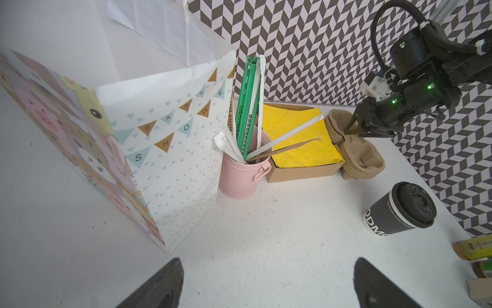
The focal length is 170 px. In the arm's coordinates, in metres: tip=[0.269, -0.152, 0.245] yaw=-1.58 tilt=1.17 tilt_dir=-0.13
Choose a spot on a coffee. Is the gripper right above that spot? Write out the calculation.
Coffee: pixel (399, 209)
Where the gripper would land: (224, 303)
Error right in the image ≈ 0.313 m
Error up in the image ≈ 0.137 m
Image right, in the arm's axes = (cos(yaw), sin(yaw)) = (cos(-1.58), sin(-1.58)) = (-0.009, -1.000)
Image up, in the arm's axes = (-sin(yaw), cos(yaw)) = (1.000, -0.009)
Move = error right × image right + error up × image up = 0.313 × (-0.009, -1.000) + 0.137 × (1.000, -0.009) = (0.134, -0.314) m
Goal = tip + move = (0.269, -0.152) + (0.134, -0.314) = (0.403, -0.466) m
Length of the move = √(0.134² + (-0.314)²) = 0.341 m
Lined up (within 0.02 m)? 0.341 ≥ 0.02, so no
